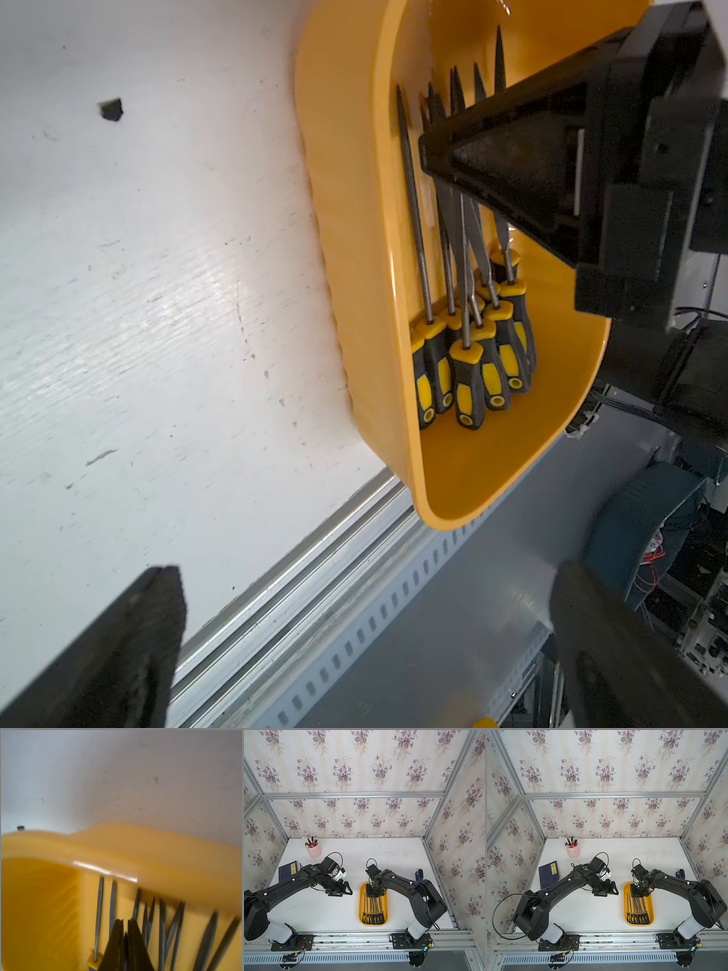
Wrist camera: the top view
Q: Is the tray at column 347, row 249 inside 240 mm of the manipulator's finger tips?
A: yes
